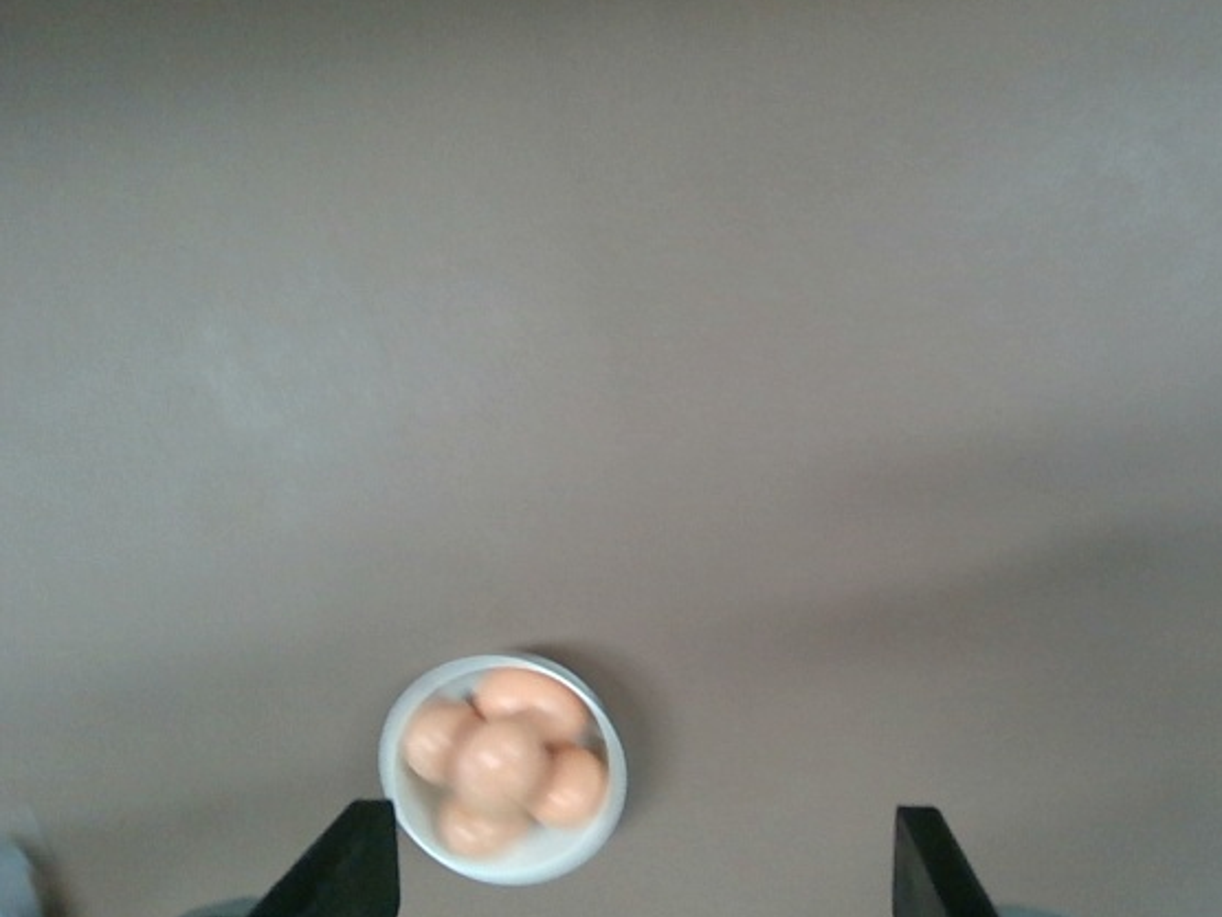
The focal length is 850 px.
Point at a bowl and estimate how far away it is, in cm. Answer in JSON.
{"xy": [550, 852], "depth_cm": 44.2}
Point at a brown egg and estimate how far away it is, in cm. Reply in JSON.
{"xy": [510, 689], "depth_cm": 42.6}
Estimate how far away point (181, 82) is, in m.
0.423
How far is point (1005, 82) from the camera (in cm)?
42.6
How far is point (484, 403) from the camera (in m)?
0.447
